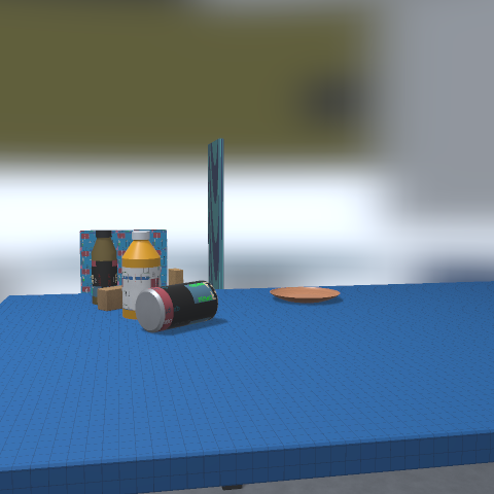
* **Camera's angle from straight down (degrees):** 85
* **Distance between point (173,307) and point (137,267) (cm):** 13.1
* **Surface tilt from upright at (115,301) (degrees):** 0
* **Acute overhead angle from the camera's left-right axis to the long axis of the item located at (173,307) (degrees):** 50
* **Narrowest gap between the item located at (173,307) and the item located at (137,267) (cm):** 4.1
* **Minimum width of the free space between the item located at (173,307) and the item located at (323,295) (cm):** 20.2
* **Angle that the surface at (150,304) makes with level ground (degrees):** 90
